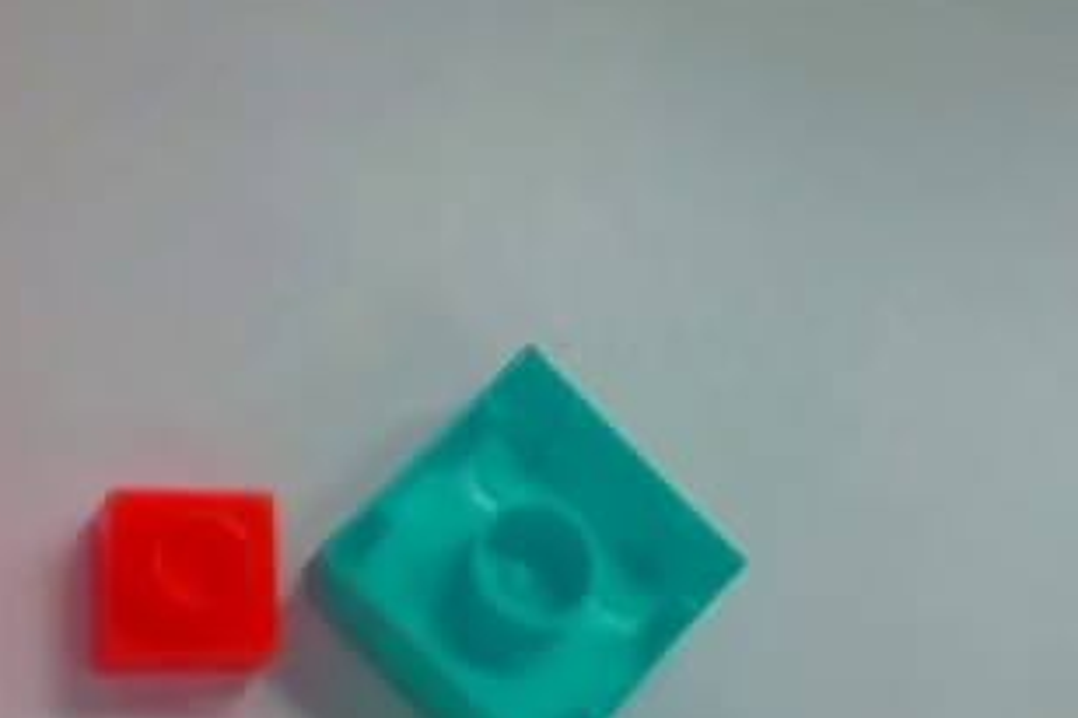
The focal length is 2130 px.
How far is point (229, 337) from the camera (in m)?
0.219
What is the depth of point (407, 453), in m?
0.222
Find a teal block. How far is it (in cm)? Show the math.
Pixel: (526, 569)
Opposite edges: (407, 695), (642, 459)
Span in the image = sqrt((642 - 407)^2 + (695 - 459)^2) = 333 px
Actual span: about 3.4 cm
Depth = focal length * actual span / span in the image = 2130 * 3.4 / 333 = 21.7 cm
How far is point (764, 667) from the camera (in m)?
0.230
